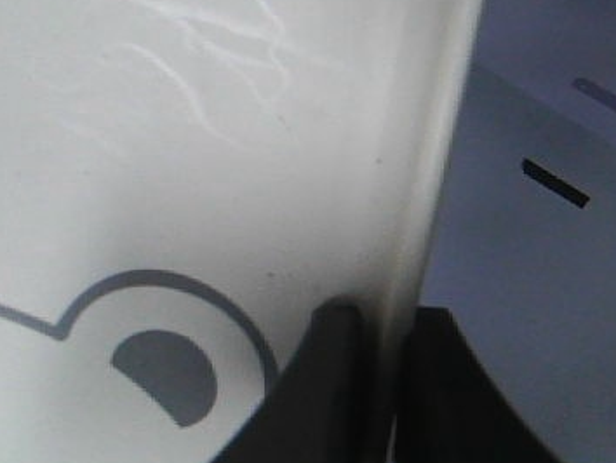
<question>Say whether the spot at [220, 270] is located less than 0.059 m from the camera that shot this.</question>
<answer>No</answer>
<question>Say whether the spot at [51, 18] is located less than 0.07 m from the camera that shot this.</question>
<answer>No</answer>
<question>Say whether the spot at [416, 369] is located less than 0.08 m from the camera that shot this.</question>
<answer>No</answer>
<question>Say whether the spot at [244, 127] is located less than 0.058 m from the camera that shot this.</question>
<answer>No</answer>
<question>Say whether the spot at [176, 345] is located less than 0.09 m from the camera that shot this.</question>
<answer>No</answer>
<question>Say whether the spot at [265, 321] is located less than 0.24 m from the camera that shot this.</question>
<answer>Yes</answer>
